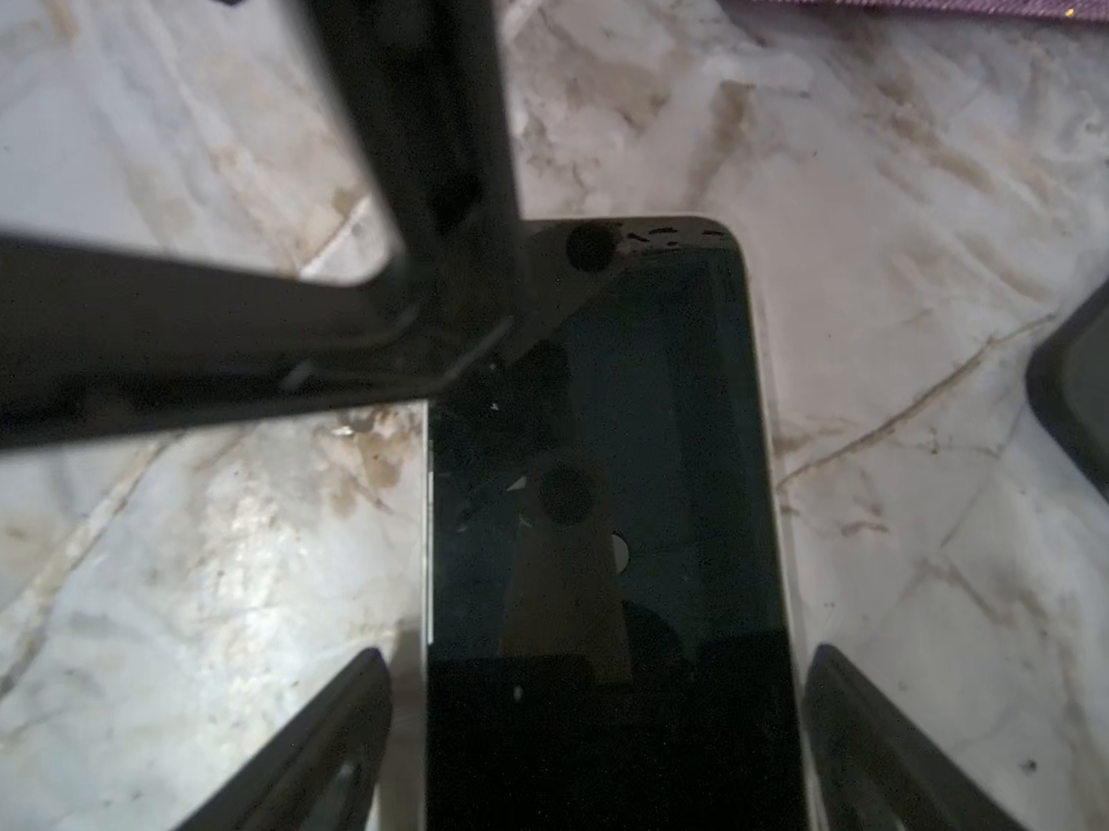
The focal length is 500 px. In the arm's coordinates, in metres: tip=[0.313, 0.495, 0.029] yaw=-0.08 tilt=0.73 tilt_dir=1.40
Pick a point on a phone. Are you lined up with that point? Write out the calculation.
Phone: at (611, 716)
Spot straight below the gripper: (594, 673)
Gap right in the image ≈ 0.004 m
Gap up in the image ≈ -0.007 m
Image right, in the arm's axes = (cos(yaw), sin(yaw)) = (cos(-0.08), sin(-0.08)) = (0.997, -0.080)
Image up, in the arm's axes = (-sin(yaw), cos(yaw)) = (0.080, 0.997)
Move = gap right × image right + gap up × image up = 0.004 × (0.997, -0.080) + (-0.007) × (0.080, 0.997) = (0.003, -0.007) m
Target = tip + move = (0.313, 0.495) + (0.003, -0.007) = (0.316, 0.488) m
Distance to move = √(0.003² + (-0.007)²) = 0.008 m
Lined up (within 0.02 m)? 0.008 < 0.02, so yes
